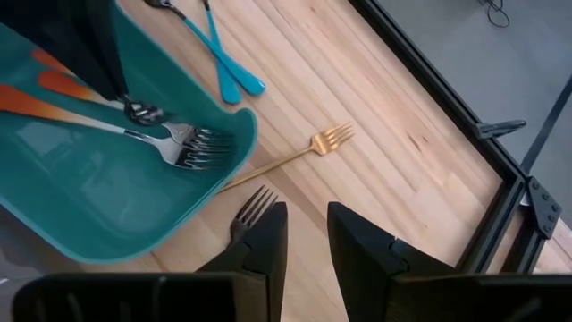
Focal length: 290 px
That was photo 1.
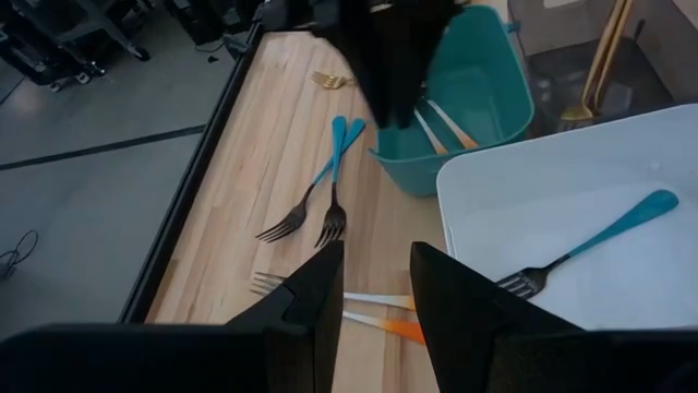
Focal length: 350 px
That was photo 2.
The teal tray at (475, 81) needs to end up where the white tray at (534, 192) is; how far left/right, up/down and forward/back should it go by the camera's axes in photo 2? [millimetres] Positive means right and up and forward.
10, -138, -119
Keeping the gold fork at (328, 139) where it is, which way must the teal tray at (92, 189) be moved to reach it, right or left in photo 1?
right
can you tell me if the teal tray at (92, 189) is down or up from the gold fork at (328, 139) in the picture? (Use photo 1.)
down
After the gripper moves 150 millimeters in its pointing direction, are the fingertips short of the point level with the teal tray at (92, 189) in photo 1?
No
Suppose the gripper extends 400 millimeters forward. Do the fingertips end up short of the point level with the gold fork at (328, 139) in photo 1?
No
